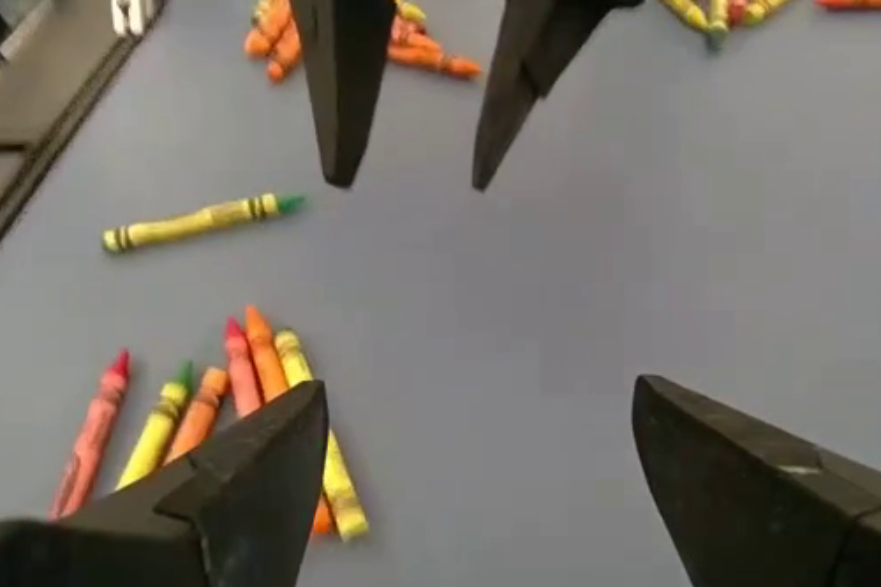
gripper pushed 0.7 in where it points... still short of the yellow crayon at (349, 517)?
[A] No
[B] Yes

B

What left-right and up-down translation of the end effector aligns it with the orange crayon at (198, 423), leaving depth alone?
[A] left: 3 in, then up: 2 in
[B] right: 3 in, then up: 2 in
[C] right: 3 in, then down: 2 in
[D] left: 3 in, then down: 2 in

D

how far is the yellow crayon at (349, 517) off the gripper line vertically in the hand cam
[A] down: 2 in
[B] up: 2 in

A

In the direction the gripper is pointing, how far off is the yellow-green crayon at (259, 208)?
[A] 11 in
[B] 6 in

B

left or right of the gripper, the yellow crayon at (349, 517)?
[A] right
[B] left

B

Please estimate how far the orange crayon at (198, 423) lies ahead of the gripper tips along its pointing axis.
[A] 6 in
[B] 3 in
[C] 4 in
[D] 9 in

B

Say whether I should move up or down, in my camera's view, to point at the red crayon at (83, 464).
[A] up
[B] down

B

